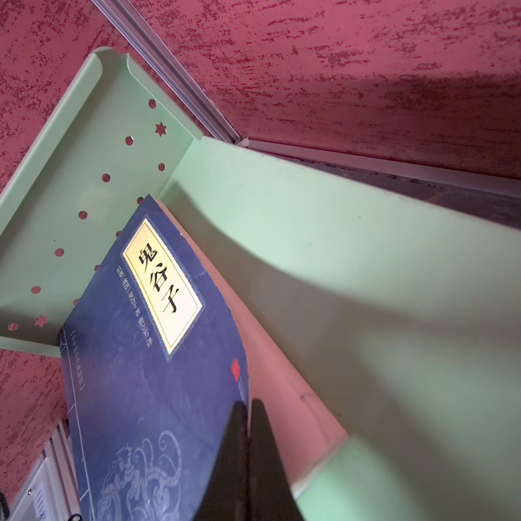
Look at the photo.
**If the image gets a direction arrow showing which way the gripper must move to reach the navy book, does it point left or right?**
Left.

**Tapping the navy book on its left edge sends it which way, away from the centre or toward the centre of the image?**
Toward the centre.

